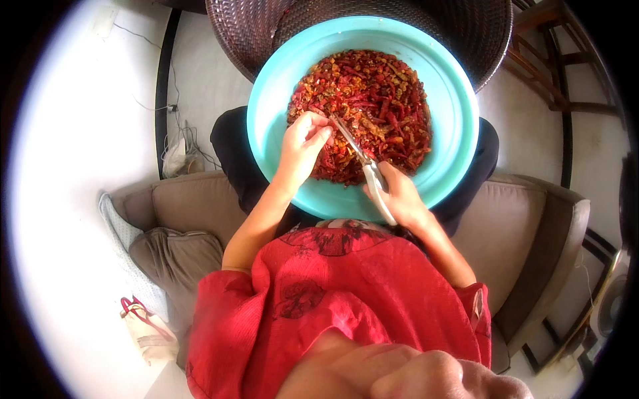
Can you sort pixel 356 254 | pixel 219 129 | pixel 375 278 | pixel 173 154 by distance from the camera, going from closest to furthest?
pixel 375 278
pixel 356 254
pixel 219 129
pixel 173 154

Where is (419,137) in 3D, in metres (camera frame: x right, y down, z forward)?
(0.192, -0.133, 0.366)

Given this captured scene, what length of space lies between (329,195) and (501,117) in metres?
0.977

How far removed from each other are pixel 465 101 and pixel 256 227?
1.278ft

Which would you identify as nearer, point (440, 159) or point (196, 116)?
point (440, 159)

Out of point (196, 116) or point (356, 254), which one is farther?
point (196, 116)

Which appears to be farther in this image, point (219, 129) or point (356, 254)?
point (219, 129)

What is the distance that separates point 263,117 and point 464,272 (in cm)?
45.3

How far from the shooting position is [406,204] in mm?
306

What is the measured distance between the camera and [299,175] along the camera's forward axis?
30.4 cm

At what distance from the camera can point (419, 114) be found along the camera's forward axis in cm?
34.5

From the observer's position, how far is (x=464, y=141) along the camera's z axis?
265 millimetres

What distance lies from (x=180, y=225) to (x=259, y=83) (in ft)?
1.985

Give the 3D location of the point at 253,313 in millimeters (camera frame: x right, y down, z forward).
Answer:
(-76, 118, 187)

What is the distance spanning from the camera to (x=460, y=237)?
1.525 ft

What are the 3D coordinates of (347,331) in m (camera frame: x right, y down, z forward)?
(0.024, 0.132, 0.180)

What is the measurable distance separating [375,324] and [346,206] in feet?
0.845

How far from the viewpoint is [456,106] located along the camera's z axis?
0.813 ft

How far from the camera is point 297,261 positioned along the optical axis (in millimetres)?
276

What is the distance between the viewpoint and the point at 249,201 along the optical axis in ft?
1.380

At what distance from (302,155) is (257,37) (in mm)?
334

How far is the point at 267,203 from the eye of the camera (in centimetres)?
31.7

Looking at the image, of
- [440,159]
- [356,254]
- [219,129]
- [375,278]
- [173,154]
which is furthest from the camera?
[173,154]
